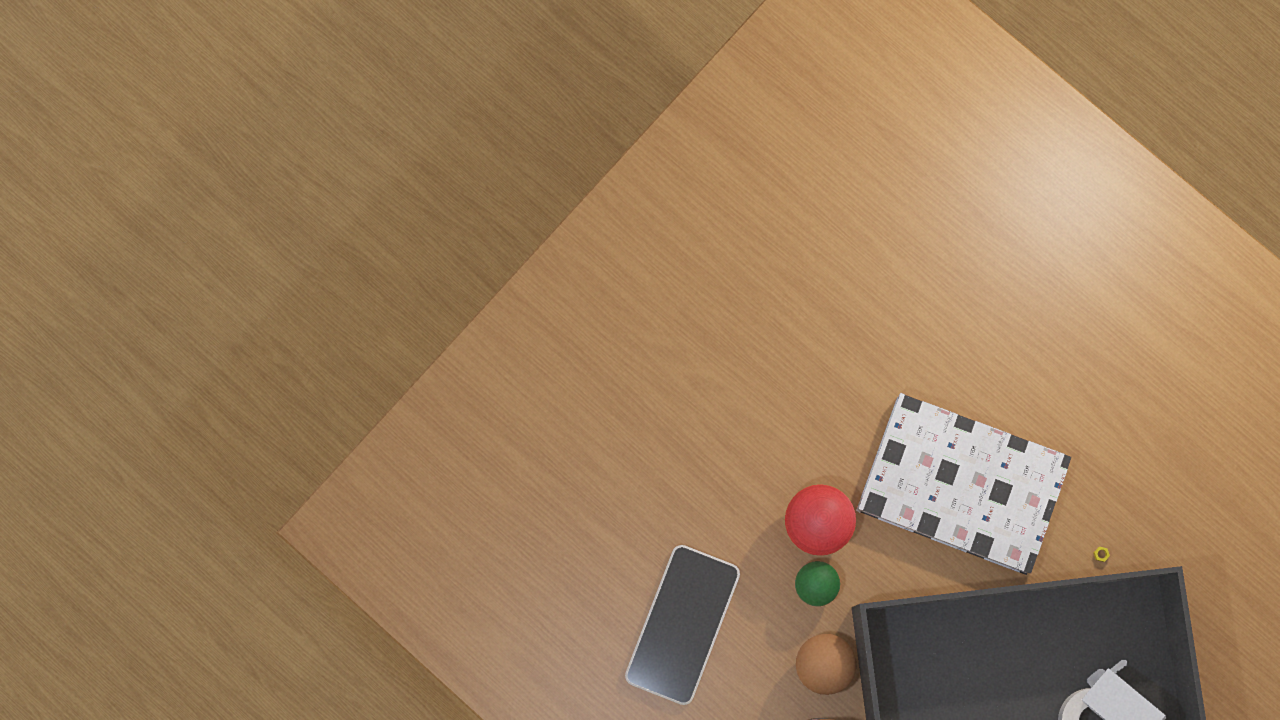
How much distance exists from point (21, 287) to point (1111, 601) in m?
1.483

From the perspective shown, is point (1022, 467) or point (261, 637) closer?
point (1022, 467)

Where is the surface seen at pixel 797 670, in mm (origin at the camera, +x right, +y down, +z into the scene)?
(147, 290, 1951)

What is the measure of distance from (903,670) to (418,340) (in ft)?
3.136

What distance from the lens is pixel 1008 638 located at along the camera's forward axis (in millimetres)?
1986

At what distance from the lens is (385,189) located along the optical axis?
2736 mm

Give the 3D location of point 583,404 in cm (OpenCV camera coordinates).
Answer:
(-5.5, 4.3, 202.4)

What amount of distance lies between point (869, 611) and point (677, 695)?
200mm

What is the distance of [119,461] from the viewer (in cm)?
267.9

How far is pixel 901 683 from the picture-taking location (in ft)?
6.493

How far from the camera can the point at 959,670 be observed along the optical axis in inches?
77.99

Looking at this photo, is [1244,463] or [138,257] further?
[138,257]

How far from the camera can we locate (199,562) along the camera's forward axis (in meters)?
2.659

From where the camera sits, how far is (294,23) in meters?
2.771

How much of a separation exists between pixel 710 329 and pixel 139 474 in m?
0.973

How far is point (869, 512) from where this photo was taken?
1983 millimetres
